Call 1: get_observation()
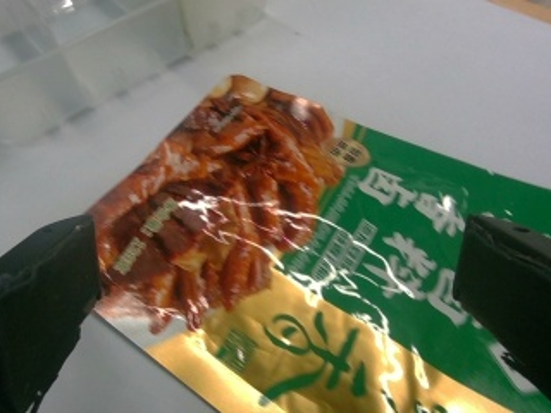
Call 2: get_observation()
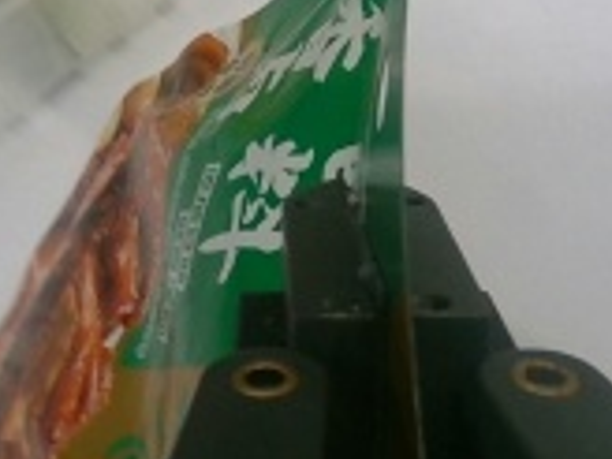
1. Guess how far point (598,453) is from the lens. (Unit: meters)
0.063 meters.
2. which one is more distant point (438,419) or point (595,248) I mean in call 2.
Point (595,248).
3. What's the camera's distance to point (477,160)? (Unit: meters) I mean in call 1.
0.215 meters.
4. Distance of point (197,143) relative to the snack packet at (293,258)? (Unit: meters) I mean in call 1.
0.089 meters.
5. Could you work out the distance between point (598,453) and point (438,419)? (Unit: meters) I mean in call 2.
0.020 meters.
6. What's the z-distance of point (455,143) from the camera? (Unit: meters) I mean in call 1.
0.221 meters.
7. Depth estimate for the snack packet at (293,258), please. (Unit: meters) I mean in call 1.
0.168 meters.
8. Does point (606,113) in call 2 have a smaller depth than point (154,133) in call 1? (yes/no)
No.
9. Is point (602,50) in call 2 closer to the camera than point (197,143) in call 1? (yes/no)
No.
